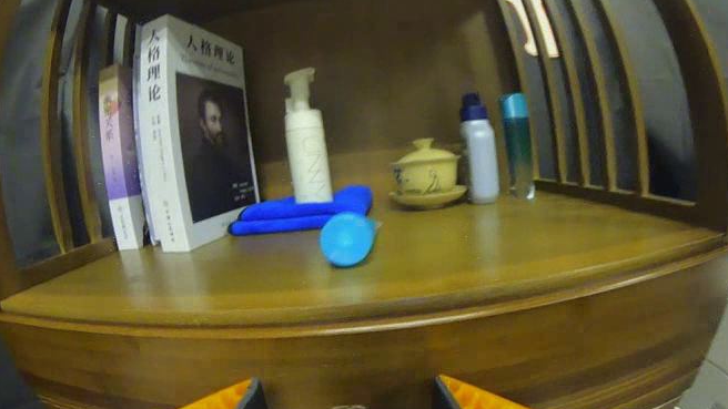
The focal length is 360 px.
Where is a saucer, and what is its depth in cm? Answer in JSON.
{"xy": [421, 202], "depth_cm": 37.3}
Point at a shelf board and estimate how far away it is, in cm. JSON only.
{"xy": [461, 257], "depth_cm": 20.7}
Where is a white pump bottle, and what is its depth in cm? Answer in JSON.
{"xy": [307, 157], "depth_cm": 38.8}
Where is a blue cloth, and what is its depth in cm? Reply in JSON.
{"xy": [277, 215], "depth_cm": 36.2}
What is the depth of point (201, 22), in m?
0.444
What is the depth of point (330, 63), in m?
0.460
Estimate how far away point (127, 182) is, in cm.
33.9
